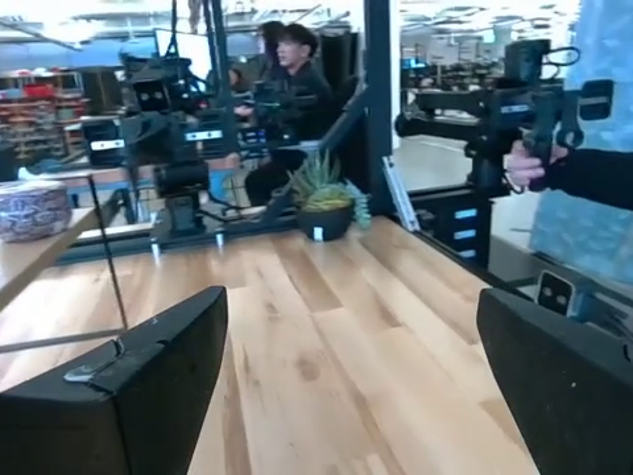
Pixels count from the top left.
* **more distant: the spot at (442, 339) or the spot at (627, 238):** The spot at (627, 238)
* **real distance the spot at (442, 339) to the spot at (356, 273):** 18.4 centimeters
* **the spot at (329, 160) distance to camera:** 72.6 centimeters
* **the spot at (356, 273) camera range:** 58.8 centimeters
* **the spot at (202, 360) camera distance:** 8.8 centimeters
* **camera range to the spot at (128, 337):** 7.5 centimeters
* **distance from the spot at (329, 160) to the spot at (128, 337):** 66.9 centimeters
